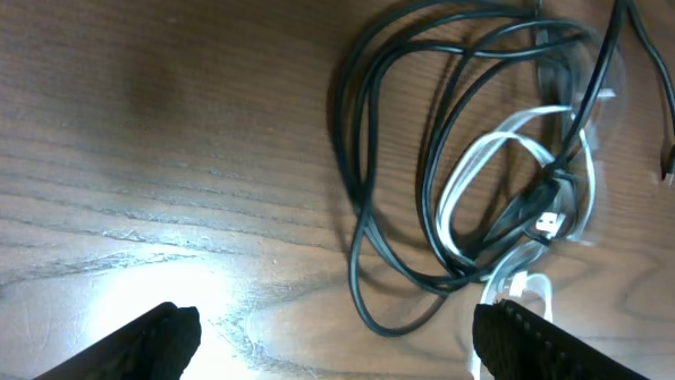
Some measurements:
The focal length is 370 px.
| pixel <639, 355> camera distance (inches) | 14 |
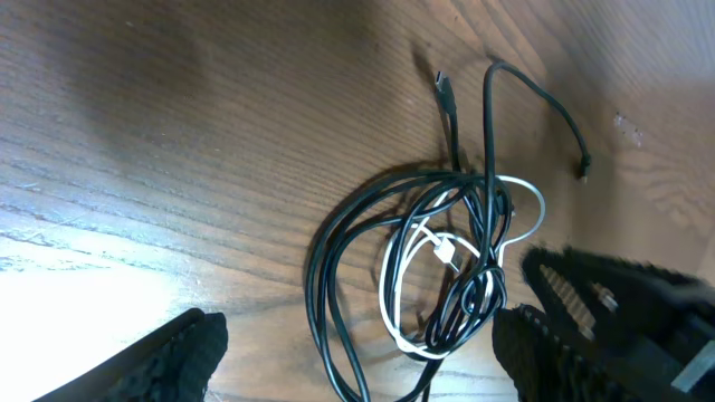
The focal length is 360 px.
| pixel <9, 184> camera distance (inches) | 5 |
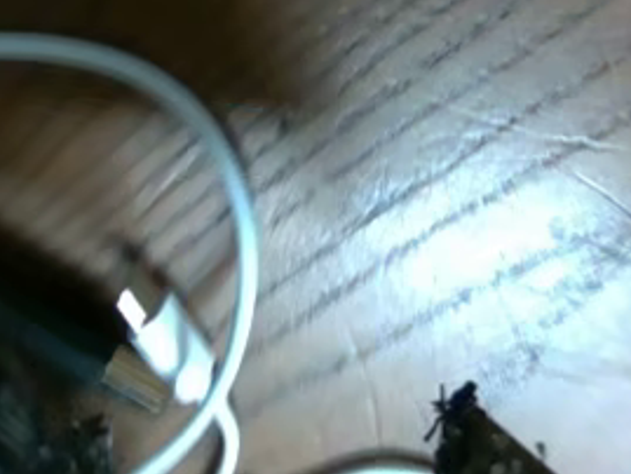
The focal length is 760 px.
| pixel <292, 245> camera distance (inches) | 5 |
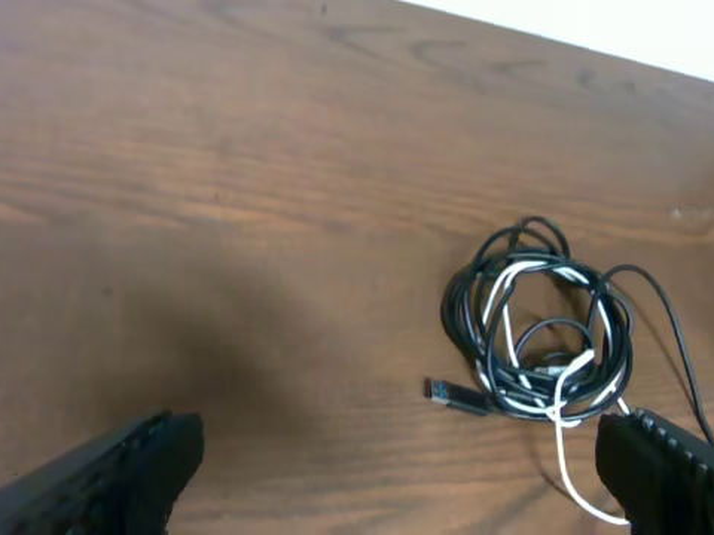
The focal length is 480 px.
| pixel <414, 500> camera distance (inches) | 10 |
